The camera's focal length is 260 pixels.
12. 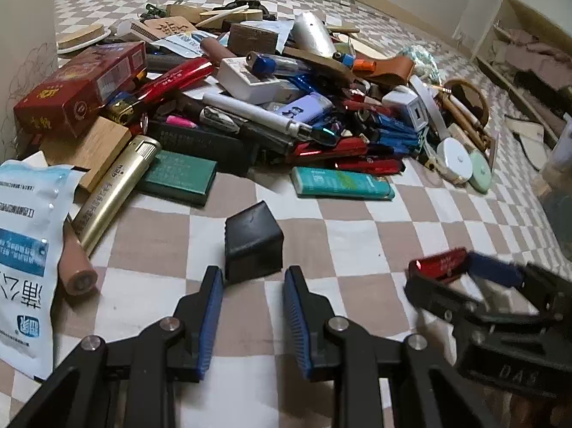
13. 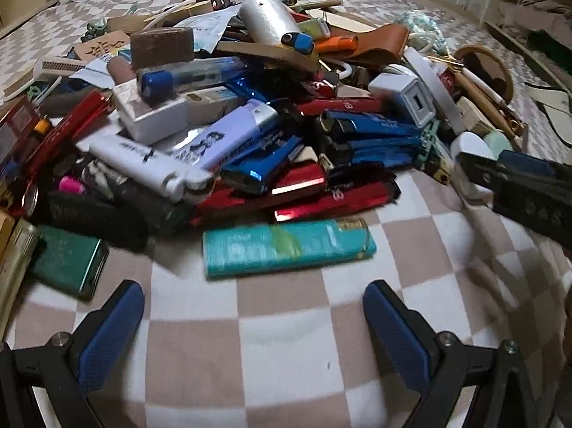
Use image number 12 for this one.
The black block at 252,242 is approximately 2.7 centimetres in width.
